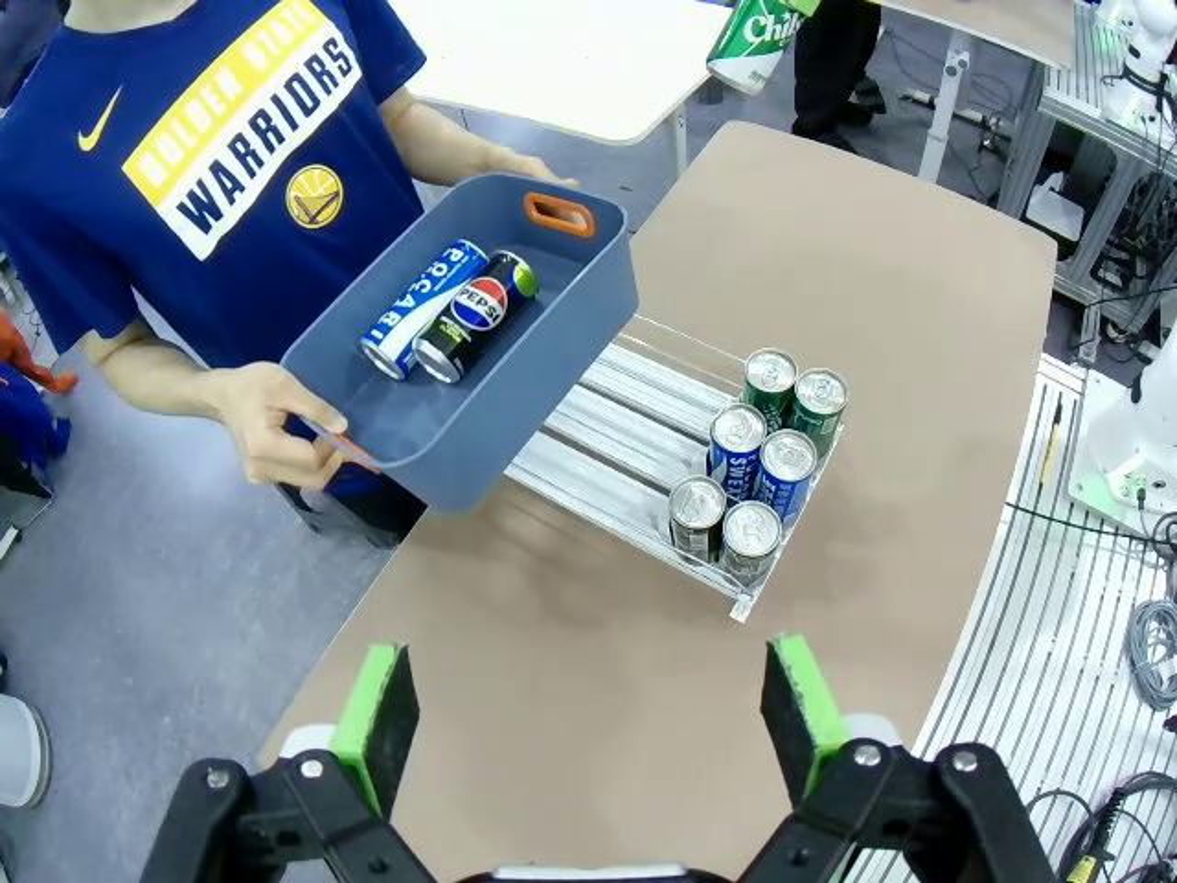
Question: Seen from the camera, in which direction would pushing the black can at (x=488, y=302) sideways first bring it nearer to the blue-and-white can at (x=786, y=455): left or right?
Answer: right

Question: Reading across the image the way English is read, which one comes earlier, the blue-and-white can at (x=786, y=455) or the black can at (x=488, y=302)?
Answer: the black can

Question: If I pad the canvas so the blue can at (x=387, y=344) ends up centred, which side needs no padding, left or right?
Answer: right

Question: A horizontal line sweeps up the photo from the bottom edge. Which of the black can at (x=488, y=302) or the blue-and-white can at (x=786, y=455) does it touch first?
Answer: the blue-and-white can

